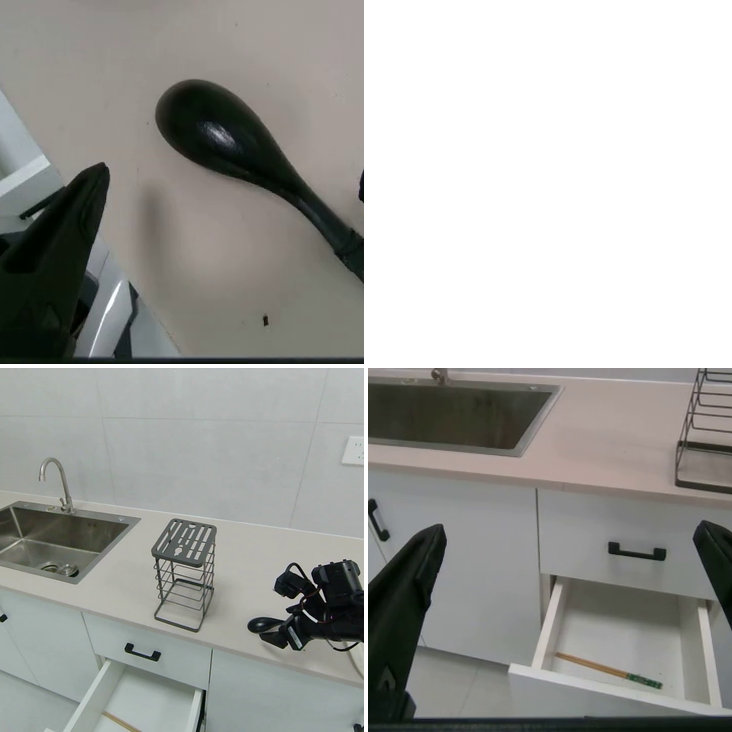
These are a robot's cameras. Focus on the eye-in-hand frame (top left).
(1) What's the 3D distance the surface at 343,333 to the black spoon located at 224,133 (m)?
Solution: 0.122
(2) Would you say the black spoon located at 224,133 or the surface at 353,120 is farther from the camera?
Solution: surface at 353,120
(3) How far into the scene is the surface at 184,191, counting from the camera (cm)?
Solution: 17.2
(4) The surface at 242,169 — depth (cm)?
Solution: 14.9
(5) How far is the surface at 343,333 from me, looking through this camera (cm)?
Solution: 16.5
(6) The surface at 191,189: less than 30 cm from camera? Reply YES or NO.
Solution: YES
